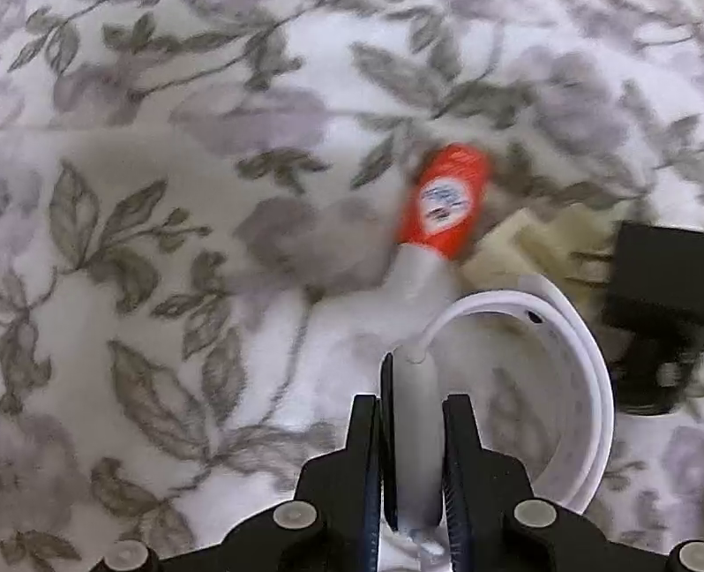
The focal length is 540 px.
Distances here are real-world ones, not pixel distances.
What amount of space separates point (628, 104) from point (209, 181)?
0.226m

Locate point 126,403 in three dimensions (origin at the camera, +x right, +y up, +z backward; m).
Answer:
(-0.088, -0.046, -0.196)

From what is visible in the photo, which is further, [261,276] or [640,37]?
[640,37]

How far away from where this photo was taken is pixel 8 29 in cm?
25.2

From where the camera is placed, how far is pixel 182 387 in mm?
200

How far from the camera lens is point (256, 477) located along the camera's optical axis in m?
0.192

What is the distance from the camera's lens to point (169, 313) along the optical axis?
0.685 ft

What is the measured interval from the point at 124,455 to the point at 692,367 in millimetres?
228

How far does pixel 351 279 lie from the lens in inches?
8.68

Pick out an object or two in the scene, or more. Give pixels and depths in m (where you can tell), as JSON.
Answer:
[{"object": "white wristband", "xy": [548, 372]}, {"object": "floral bedspread", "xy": [10, 197], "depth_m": 0.216}]

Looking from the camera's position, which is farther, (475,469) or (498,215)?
(498,215)

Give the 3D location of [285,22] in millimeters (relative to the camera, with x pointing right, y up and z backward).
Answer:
(-38, 138, -262)

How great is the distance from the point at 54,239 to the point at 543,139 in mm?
235

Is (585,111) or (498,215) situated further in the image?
(585,111)

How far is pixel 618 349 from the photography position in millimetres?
217

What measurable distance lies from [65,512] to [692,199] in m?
0.334

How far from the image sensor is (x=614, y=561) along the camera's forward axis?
6.0 cm

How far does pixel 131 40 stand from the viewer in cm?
25.3
